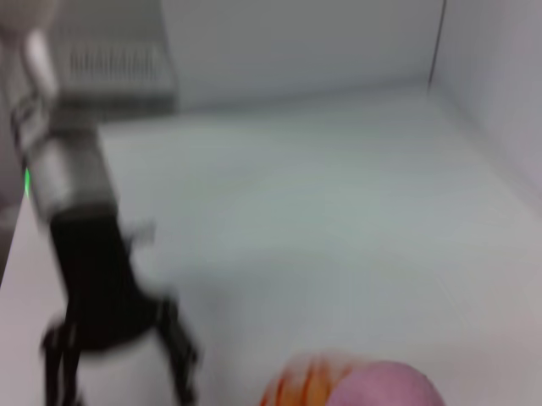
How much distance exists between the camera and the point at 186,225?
1.952 feet

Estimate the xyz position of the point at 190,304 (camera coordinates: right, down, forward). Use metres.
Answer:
(-0.085, 0.099, 0.504)

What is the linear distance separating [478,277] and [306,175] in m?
0.244

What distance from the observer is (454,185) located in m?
0.638

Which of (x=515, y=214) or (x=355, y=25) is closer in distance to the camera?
(x=515, y=214)

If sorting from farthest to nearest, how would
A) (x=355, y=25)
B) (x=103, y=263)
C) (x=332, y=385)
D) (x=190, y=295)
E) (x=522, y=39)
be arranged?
(x=355, y=25), (x=522, y=39), (x=190, y=295), (x=332, y=385), (x=103, y=263)

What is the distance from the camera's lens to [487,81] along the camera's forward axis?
27.43 inches

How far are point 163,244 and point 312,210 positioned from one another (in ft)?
0.577

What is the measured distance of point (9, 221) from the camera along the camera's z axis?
92.8 cm

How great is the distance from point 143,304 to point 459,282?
1.051 ft

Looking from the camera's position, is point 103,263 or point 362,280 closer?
point 103,263

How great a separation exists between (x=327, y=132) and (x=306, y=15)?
0.167m

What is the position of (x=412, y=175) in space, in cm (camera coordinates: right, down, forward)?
(17.3, -3.7, 65.7)

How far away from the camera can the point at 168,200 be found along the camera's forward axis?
63.2cm

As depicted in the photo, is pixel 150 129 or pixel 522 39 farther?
pixel 150 129

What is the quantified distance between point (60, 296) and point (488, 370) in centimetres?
40.7

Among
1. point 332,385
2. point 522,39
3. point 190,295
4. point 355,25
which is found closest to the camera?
point 332,385

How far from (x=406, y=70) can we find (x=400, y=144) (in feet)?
0.570

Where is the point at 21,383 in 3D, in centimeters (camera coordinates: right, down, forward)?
(-21.8, 15.3, 44.2)

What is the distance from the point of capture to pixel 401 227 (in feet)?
1.910

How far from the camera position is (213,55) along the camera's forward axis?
74.0cm

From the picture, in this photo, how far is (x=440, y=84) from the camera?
2.693 ft

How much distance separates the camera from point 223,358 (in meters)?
0.457
